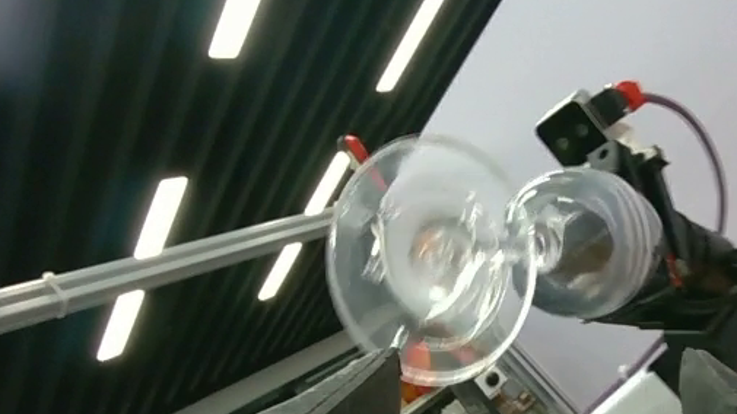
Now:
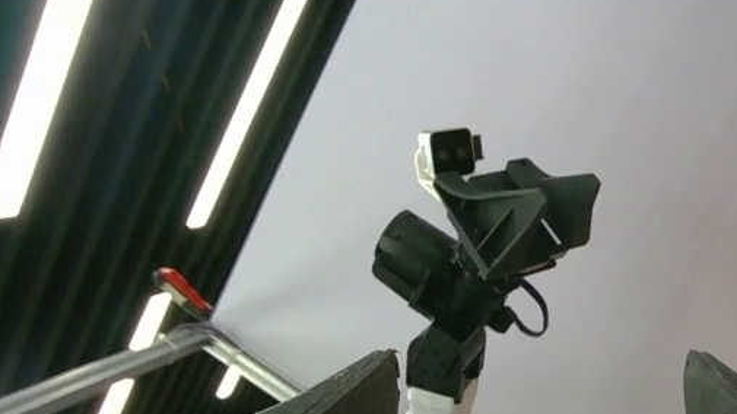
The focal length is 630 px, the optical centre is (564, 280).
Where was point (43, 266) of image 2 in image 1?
[251, 108]
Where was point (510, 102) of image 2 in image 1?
out of view
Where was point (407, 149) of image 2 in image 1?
[612, 47]
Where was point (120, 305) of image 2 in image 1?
[307, 161]
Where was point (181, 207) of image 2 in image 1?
[373, 71]
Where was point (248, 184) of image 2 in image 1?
[436, 57]
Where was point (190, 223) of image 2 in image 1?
[379, 86]
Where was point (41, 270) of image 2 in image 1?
[250, 112]
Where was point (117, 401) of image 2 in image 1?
[297, 241]
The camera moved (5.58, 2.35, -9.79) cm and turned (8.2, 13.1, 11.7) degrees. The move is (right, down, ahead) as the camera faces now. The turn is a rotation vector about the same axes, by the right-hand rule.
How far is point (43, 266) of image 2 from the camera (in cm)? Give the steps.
Match in image 1: (251, 108)
Lens distortion: too large to triangulate
Depth by eye ~ 218.1 cm
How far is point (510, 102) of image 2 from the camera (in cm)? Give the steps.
Match in image 1: out of view, so can't triangulate
Depth by eye ~ 88.4 cm
